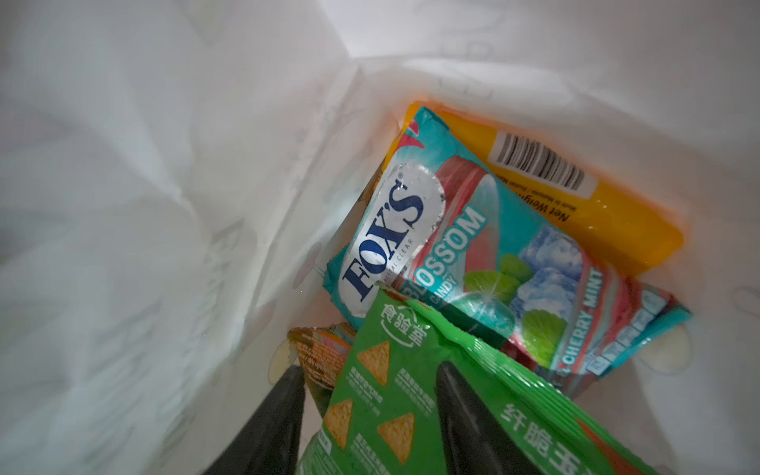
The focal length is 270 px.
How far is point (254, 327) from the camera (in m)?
0.12
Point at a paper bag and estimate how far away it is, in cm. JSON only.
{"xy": [164, 206], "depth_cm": 5.2}
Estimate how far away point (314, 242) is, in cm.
14.0
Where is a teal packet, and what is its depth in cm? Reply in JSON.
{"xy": [473, 246], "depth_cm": 12.0}
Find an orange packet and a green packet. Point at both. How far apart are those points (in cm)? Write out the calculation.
Orange packet: pixel (596, 206), depth ~ 12.0 cm
Green packet: pixel (391, 391), depth ~ 13.5 cm
Gap across the image ~ 12.6 cm
Depth gap = 13.5 - 12.0 = 1.5 cm
Distance = sqrt(gap across the image**2 + depth gap**2) = sqrt(12.6**2 + 1.5**2) = 12.7 cm
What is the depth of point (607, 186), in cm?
11.8
